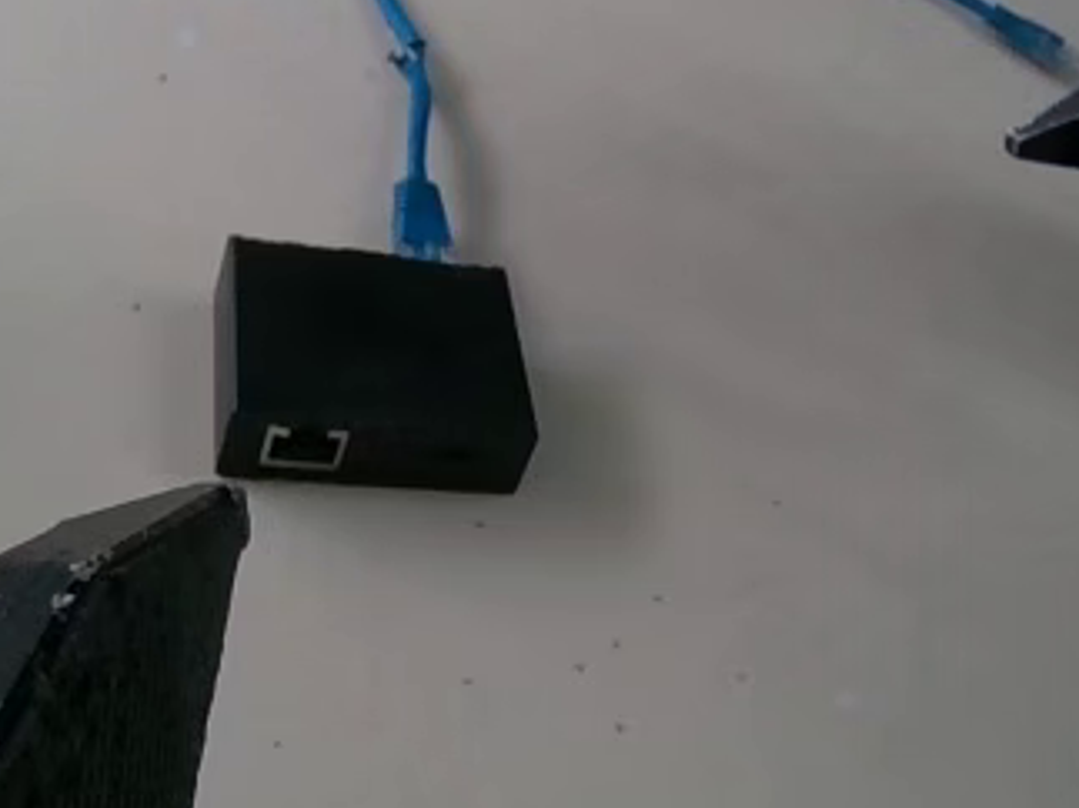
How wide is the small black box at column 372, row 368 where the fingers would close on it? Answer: 5.6 cm
